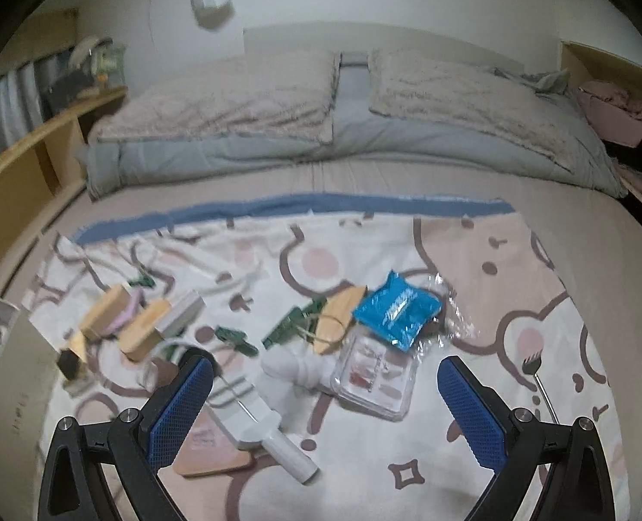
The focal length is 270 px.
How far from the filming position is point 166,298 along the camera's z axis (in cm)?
29.9

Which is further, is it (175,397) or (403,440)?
(403,440)

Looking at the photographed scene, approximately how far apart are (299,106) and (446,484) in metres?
0.717

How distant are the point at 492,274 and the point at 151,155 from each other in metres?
0.770

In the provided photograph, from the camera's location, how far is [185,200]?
0.516m

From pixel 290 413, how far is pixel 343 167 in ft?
1.728

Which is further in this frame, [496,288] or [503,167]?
[503,167]

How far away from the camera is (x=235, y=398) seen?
18.8 centimetres

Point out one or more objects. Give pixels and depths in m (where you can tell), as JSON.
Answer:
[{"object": "white brush", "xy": [263, 424], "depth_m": 0.174}, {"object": "fork", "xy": [538, 373], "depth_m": 0.194}, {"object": "clear nail case", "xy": [377, 373]}, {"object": "blue packet", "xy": [397, 309], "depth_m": 0.236}]

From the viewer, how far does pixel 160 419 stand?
60mm

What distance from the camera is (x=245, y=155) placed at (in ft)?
1.914

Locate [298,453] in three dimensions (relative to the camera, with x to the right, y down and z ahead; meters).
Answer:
(-0.018, 0.142, 0.160)

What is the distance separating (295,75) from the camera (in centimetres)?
60.9

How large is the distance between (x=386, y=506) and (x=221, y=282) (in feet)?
0.951

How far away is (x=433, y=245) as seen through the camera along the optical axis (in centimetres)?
34.3

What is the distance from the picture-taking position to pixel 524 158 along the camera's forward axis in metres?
0.541

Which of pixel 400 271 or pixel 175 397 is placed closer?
pixel 175 397

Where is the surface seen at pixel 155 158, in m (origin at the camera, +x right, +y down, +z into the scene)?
(-0.425, -0.270, 0.556)
